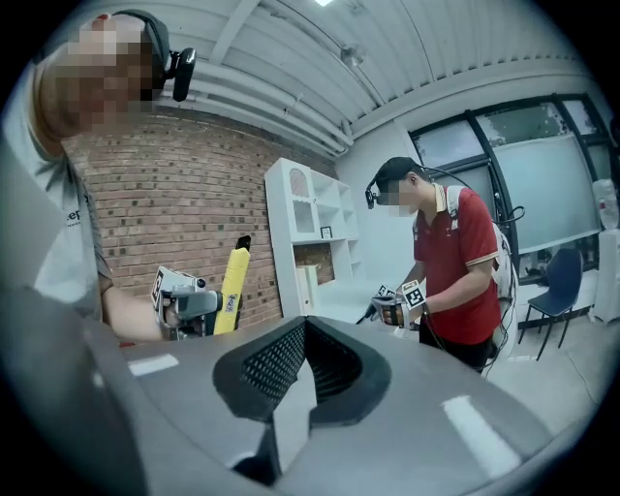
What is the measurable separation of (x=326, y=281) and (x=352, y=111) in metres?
2.215

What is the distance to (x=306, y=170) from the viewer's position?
1.159 metres

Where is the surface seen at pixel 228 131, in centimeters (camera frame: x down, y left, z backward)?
(-103.0, 72.6, -101.9)

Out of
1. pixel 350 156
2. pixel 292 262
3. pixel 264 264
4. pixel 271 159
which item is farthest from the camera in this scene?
pixel 350 156

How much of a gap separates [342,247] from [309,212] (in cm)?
56.5

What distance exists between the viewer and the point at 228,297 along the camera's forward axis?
0.533 ft

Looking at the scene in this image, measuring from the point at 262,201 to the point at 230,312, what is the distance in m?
1.169

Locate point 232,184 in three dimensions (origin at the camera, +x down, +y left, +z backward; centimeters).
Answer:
(-48.1, 60.5, -102.7)

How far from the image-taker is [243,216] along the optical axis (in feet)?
3.511

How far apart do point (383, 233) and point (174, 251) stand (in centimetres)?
199.9

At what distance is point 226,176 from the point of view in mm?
998

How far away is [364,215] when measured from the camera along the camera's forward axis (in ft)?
6.002

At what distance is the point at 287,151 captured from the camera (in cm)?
147.1

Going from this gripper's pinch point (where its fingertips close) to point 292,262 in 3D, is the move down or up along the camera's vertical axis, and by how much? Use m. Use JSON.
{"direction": "down", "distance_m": 0.057}

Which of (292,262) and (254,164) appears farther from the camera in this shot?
(254,164)

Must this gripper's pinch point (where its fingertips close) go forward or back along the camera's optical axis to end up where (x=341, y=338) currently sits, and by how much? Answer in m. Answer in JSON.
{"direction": "back", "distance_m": 0.033}

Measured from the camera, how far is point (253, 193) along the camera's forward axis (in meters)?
1.147

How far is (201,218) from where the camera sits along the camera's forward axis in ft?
2.825

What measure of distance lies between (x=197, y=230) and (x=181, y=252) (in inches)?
6.98

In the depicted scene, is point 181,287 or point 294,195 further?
point 294,195

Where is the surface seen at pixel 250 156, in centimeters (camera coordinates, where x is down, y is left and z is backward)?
(-80.9, 53.0, -115.7)

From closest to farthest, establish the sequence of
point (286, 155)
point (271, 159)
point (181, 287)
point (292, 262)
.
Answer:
point (181, 287), point (292, 262), point (271, 159), point (286, 155)

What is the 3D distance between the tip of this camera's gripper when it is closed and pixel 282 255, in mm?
960

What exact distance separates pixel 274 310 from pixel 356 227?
121.5cm

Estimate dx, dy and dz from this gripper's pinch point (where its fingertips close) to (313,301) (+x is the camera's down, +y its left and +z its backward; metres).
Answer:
(0.350, -0.039, -0.902)

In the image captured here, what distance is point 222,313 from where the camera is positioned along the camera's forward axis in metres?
0.157
